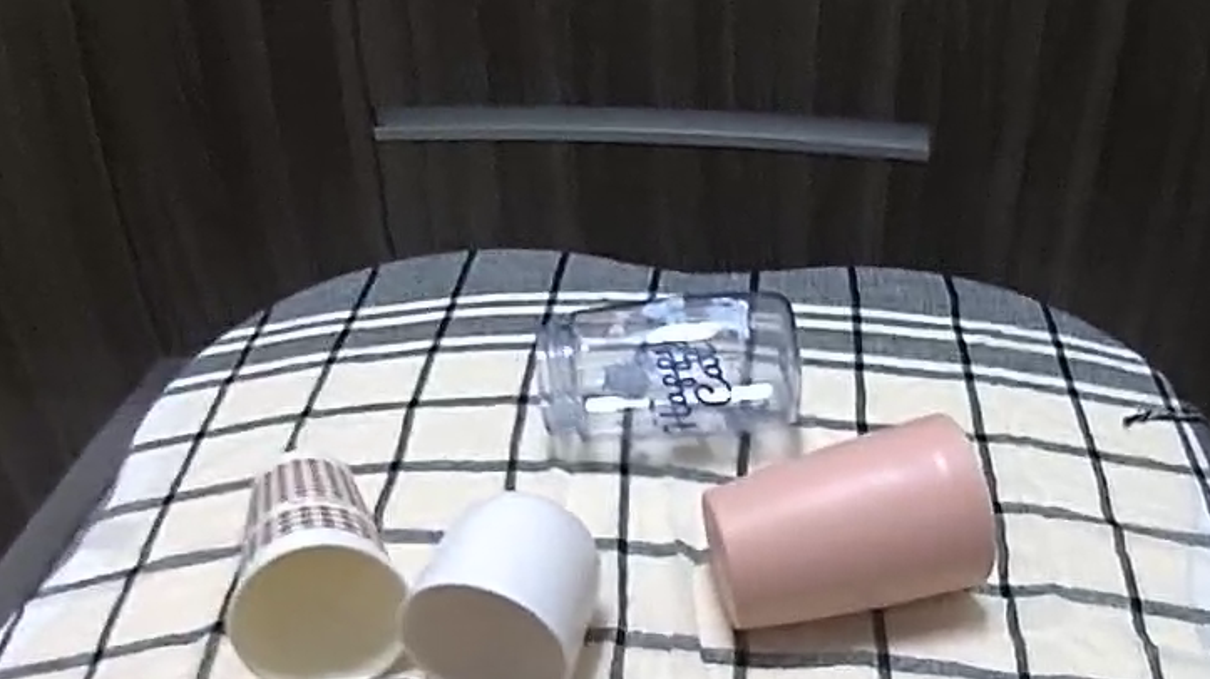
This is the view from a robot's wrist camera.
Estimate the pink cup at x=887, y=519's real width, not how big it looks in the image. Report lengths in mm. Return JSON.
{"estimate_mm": 65}
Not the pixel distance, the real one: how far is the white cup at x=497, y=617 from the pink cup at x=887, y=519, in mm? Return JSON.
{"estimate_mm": 150}
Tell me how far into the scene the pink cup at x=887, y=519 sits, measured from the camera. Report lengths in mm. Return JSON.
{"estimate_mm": 389}
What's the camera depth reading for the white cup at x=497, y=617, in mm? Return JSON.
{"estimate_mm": 356}
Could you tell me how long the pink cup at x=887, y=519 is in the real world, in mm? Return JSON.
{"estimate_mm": 110}
